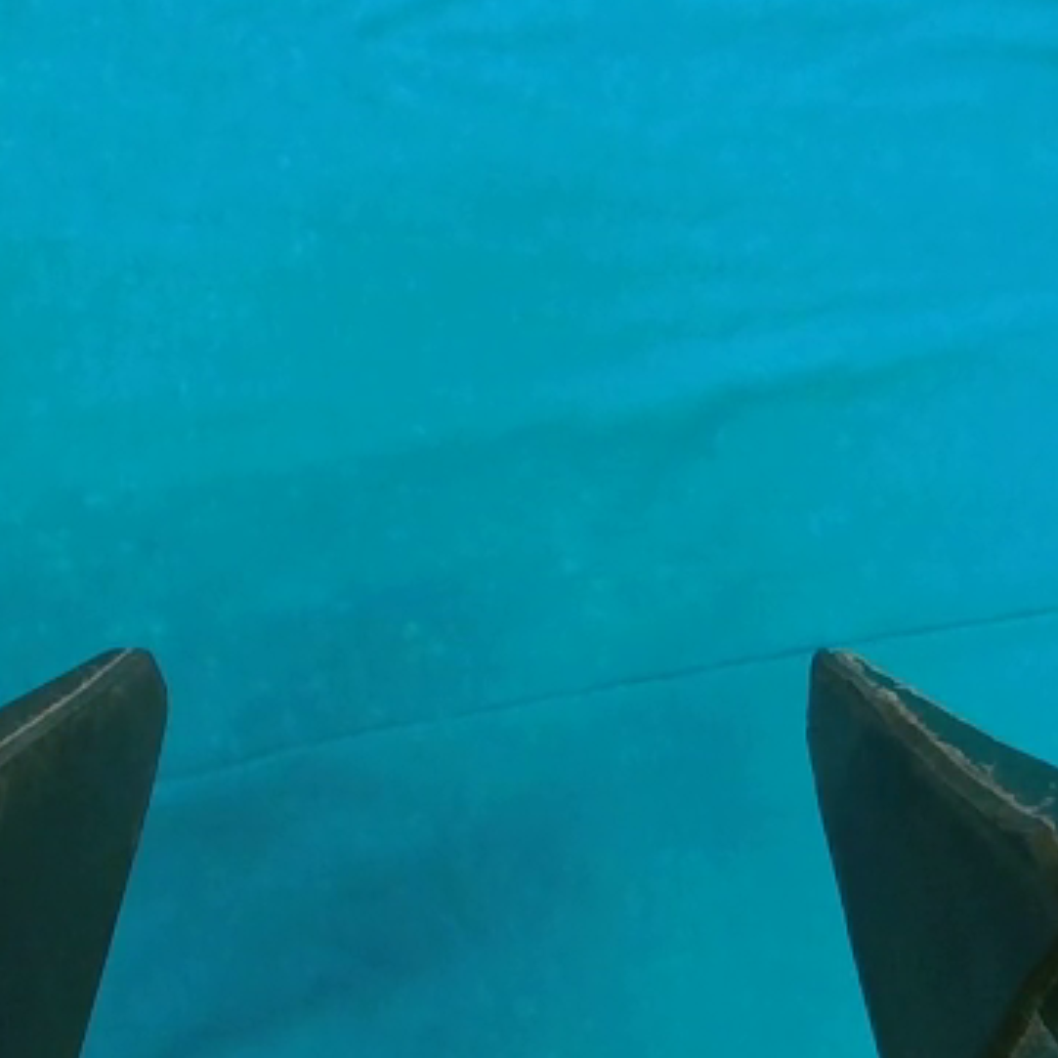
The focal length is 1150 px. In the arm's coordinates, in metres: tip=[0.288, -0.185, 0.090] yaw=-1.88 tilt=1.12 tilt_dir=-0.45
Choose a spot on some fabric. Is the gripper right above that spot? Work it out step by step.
Fabric: at (663, 285)
Where the gripper would land: (382, 712)
Gap right in the picture ≈ 0.061 m
Gap up in the picture ≈ 0.097 m
Picture right, in the arm's axes = (cos(yaw), sin(yaw)) = (cos(-1.88), sin(-1.88)) = (-0.304, -0.953)
Picture up, in the arm's axes = (-sin(yaw), cos(yaw)) = (0.953, -0.304)
Move = gap right × picture right + gap up × picture up = 0.061 × (-0.304, -0.953) + 0.097 × (0.953, -0.304) = (0.074, -0.088) m
Target = tip + move = (0.288, -0.185) + (0.074, -0.088) = (0.362, -0.273) m
Distance to move = √(0.074² + (-0.088)²) = 0.115 m
Lined up (within 0.02 m)? 0.115 ≥ 0.02, so no
